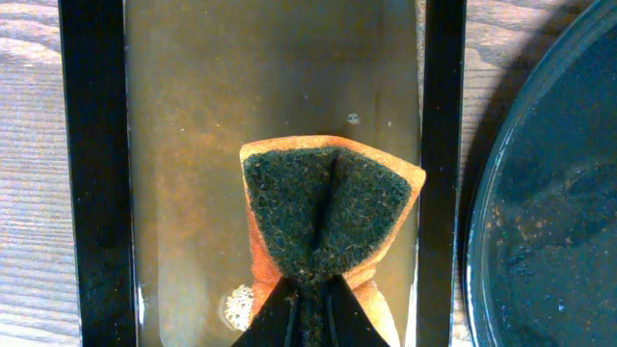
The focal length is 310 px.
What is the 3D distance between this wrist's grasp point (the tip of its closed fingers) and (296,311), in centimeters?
2.4

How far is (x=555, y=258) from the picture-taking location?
184 millimetres

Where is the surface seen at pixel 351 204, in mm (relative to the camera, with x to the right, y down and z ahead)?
(12, 9, 91)

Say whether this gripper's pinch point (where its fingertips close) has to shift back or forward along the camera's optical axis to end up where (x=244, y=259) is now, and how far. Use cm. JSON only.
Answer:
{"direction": "forward", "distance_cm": 9.5}

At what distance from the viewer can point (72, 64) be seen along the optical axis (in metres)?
0.15

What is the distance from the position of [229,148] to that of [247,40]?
0.06 metres

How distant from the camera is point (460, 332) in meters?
0.19

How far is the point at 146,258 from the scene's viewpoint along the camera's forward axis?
192 mm

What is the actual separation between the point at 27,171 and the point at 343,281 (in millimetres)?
220

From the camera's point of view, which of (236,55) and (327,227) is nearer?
(327,227)

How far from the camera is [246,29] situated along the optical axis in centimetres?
17.9

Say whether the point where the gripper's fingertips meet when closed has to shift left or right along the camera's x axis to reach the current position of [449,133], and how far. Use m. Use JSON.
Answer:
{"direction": "right", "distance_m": 0.068}

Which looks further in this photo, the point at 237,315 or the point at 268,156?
the point at 237,315

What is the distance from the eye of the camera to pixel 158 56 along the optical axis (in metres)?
0.18

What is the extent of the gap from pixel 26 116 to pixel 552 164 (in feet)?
1.04

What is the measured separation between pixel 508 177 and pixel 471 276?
0.06 m

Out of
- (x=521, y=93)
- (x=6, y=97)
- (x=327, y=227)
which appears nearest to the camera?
(x=327, y=227)

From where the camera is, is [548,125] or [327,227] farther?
[548,125]

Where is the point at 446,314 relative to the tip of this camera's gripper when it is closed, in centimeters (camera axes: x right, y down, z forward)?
(7.0, 3.7, 6.2)

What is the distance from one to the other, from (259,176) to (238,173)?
10.0cm

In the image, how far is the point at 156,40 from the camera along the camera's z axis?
0.591 ft

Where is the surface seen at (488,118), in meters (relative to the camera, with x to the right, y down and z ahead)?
(0.104, -0.033, 0.182)

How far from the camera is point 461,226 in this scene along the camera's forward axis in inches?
7.08

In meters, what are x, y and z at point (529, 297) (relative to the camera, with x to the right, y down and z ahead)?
(0.132, 0.074, 0.186)

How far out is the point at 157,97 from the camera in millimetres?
183

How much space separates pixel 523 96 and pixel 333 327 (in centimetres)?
16.3

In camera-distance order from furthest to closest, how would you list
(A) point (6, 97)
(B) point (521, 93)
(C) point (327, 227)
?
(A) point (6, 97) → (B) point (521, 93) → (C) point (327, 227)
